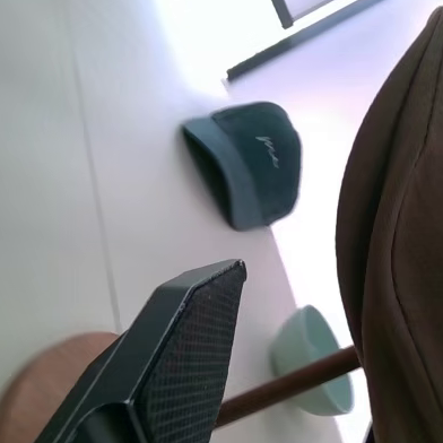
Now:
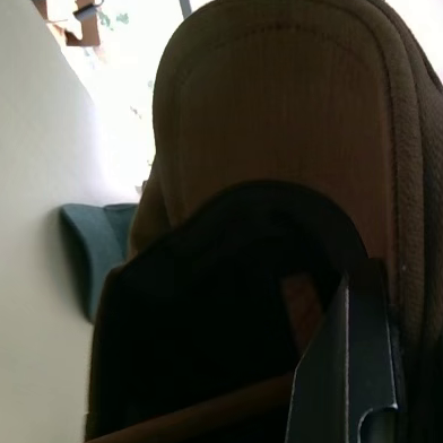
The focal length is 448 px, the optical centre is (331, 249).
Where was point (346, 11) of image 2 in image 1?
moved
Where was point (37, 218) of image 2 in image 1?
[168, 139]
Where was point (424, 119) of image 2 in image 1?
on the gripper
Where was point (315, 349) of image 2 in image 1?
on the gripper
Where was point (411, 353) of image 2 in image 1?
on the gripper
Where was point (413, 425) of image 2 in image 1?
on the gripper
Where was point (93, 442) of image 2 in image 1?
on the gripper
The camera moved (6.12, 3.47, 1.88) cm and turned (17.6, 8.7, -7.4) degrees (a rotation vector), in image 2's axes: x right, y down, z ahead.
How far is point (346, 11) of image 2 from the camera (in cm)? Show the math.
In image 1: it moved, so can't triangulate
Depth ≈ 9.4 cm
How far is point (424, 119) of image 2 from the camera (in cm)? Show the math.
In image 1: it moves with the camera, so can't triangulate
Depth ≈ 7.9 cm
